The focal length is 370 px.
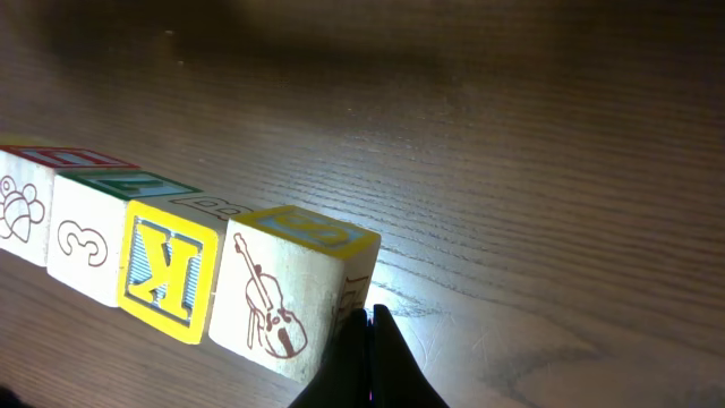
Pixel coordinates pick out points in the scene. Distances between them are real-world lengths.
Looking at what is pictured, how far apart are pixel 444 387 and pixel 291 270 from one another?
0.18m

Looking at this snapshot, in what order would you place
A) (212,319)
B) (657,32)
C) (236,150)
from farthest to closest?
(236,150), (657,32), (212,319)

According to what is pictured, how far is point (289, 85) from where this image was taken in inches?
7.94

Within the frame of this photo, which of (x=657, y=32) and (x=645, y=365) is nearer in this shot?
(x=657, y=32)

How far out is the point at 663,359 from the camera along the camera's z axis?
0.614 ft

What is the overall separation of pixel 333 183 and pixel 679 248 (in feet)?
0.57

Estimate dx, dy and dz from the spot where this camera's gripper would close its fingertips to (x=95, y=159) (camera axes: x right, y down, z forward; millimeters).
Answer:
(-97, -51, 39)

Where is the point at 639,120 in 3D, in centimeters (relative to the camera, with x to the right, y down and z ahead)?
(12.8, -3.7, 16.6)

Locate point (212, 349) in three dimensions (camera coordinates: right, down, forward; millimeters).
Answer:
(-104, 104, 259)

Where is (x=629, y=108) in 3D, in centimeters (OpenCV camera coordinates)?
(12.3, -4.3, 16.6)

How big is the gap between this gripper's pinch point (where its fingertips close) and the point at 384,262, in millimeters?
118

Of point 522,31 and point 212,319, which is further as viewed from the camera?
point 522,31

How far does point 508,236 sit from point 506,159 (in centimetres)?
4.0

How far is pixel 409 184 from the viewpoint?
0.651 ft

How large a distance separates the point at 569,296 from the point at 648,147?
0.08 m

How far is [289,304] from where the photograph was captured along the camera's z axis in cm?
8.2

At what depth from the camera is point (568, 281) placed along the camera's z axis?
19.0cm

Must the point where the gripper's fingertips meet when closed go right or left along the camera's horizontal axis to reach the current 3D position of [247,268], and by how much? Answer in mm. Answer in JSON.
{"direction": "left", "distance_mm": 26}

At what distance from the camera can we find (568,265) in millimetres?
188

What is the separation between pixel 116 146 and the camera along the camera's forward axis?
0.24 metres

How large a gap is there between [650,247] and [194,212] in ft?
0.67

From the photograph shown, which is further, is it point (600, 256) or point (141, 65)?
point (141, 65)

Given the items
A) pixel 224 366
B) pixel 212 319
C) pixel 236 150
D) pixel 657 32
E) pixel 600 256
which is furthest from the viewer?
pixel 224 366

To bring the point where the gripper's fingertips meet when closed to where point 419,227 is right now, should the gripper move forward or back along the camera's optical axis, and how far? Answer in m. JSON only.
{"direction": "forward", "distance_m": 0.108}

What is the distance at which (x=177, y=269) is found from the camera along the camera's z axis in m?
0.09

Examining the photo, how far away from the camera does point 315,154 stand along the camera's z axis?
0.21m

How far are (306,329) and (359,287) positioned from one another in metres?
0.02
